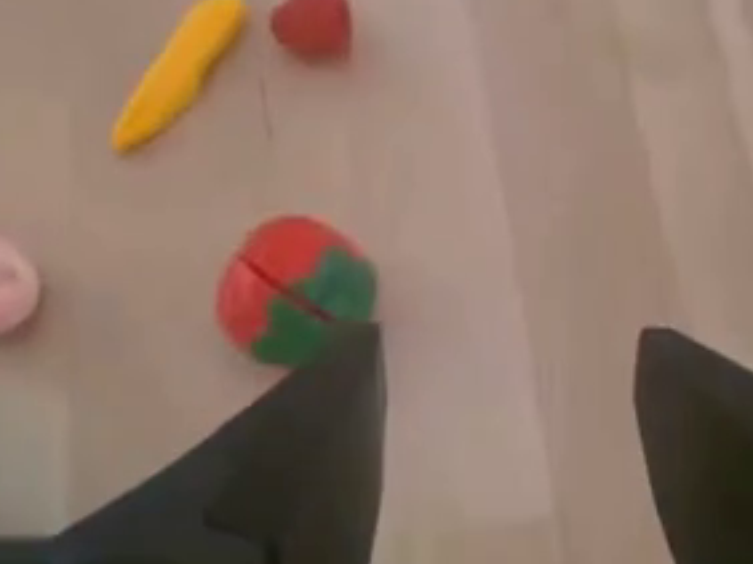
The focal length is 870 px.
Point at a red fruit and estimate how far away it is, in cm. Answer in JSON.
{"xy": [311, 20], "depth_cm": 28.6}
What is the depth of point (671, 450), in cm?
9.3
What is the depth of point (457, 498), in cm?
24.6
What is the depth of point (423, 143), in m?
0.285
